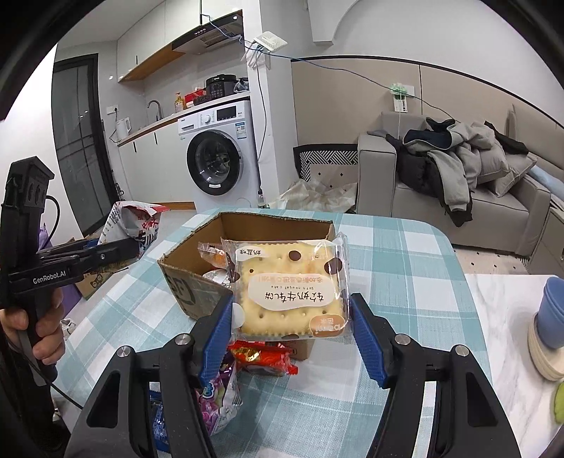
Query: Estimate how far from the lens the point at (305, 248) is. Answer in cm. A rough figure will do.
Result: 12 centimeters
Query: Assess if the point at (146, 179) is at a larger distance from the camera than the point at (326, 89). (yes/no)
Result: yes
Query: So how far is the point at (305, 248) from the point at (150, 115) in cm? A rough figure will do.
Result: 355 centimeters
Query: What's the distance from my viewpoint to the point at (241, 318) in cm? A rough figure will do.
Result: 10 centimeters
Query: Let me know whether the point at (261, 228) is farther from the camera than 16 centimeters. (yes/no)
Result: yes
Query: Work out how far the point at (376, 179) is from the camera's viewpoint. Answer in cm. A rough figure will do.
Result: 108 centimeters
